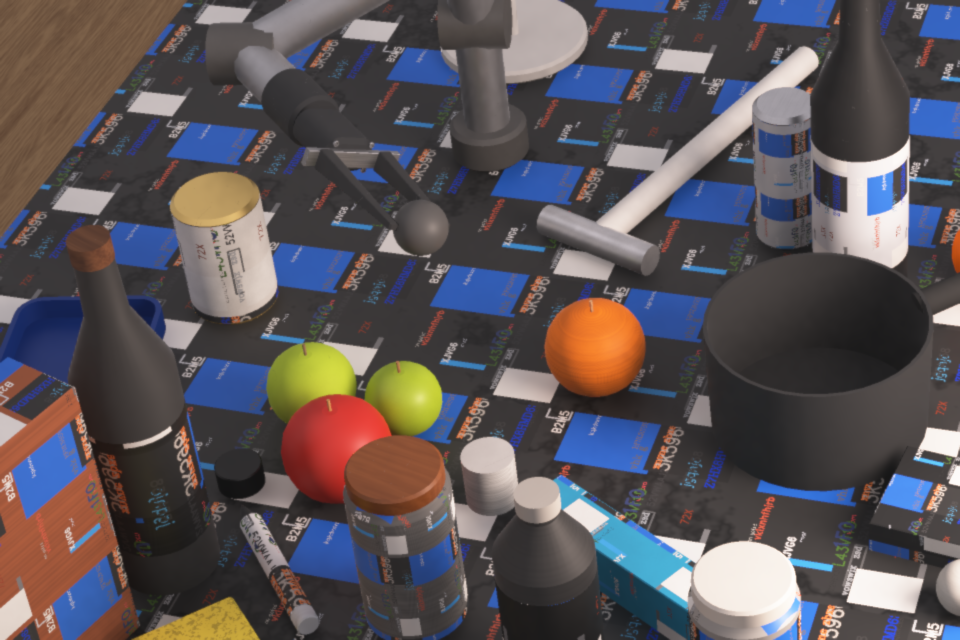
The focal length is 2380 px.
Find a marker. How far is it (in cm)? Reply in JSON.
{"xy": [278, 572], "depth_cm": 172.9}
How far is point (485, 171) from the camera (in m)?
2.120
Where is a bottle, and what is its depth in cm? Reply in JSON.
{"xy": [546, 570], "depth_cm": 154.5}
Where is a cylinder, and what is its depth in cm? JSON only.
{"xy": [489, 476], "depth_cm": 175.2}
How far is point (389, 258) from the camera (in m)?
2.039
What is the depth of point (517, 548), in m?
1.549
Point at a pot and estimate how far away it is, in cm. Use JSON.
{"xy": [821, 350], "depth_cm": 188.0}
